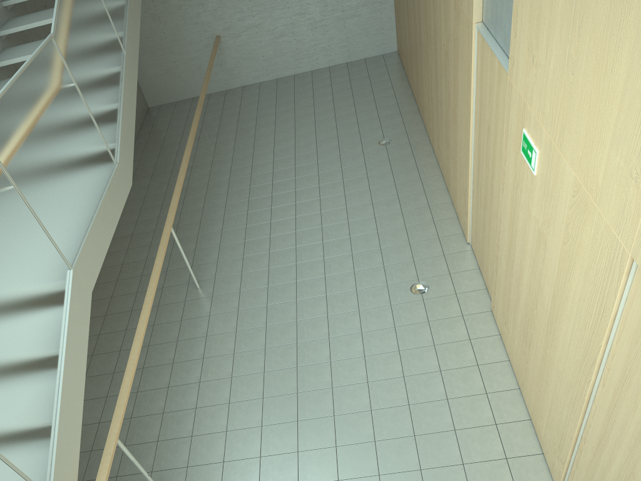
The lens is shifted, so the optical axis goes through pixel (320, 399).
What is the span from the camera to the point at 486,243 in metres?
4.96

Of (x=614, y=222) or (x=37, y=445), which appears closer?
(x=614, y=222)

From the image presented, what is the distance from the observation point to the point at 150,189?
7.93 meters

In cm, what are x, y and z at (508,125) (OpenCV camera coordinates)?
(129, -187, 363)

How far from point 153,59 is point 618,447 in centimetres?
1023

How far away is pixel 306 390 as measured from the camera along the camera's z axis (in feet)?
15.9

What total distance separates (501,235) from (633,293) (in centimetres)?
211

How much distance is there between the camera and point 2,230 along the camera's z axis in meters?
3.11

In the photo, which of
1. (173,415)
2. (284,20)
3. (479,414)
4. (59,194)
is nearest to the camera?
(59,194)

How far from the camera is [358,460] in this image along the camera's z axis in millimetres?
4262

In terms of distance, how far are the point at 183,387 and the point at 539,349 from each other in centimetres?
322

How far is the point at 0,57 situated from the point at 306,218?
3.66 m

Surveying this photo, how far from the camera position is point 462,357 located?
4.73m

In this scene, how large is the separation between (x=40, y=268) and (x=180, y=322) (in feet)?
7.86

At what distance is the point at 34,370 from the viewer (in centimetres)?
321

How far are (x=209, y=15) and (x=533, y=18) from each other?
8.08 meters

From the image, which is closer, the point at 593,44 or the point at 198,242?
the point at 593,44

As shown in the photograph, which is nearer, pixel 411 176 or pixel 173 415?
pixel 173 415

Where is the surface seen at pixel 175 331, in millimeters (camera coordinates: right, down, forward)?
(-1561, -741, 5729)

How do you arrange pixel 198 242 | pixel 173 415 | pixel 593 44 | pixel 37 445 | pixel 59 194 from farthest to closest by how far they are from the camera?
pixel 198 242 > pixel 173 415 > pixel 59 194 > pixel 37 445 > pixel 593 44

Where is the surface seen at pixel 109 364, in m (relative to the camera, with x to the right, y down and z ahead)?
(-2.22, -0.37, 5.59)

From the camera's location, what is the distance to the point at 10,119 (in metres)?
3.35

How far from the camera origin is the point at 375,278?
5.64 metres
